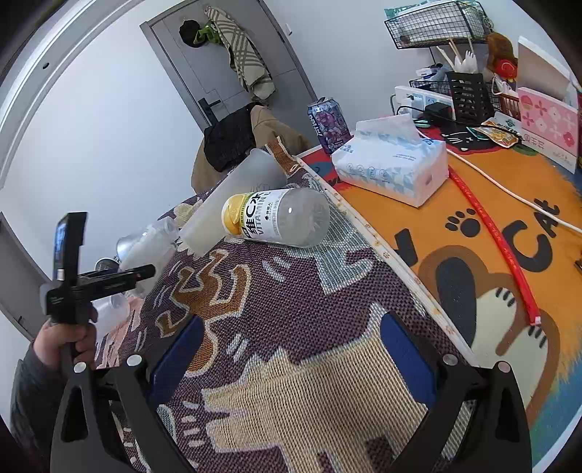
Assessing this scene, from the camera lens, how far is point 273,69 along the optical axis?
4.089ft

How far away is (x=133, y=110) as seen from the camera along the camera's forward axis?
1115 millimetres

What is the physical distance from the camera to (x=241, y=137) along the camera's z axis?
82.7cm

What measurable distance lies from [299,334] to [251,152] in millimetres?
298

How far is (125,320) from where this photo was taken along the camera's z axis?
1.026 feet

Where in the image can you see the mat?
[509, 226]

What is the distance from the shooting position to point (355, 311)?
164 mm

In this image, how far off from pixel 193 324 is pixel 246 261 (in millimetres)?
180

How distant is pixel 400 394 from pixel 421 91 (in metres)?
0.601

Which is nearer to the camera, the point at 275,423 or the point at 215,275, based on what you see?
the point at 275,423

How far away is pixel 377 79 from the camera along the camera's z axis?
73.4 cm

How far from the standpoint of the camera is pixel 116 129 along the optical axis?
1.138 m

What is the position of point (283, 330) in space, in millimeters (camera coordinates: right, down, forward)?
(-6, 69, 183)

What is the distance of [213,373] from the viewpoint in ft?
0.577

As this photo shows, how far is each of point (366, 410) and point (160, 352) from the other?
12.2cm

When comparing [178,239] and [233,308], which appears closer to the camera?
[233,308]

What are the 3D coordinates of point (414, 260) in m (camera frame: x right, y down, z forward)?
(0.112, 0.010, 0.181)

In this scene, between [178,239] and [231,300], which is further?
[178,239]
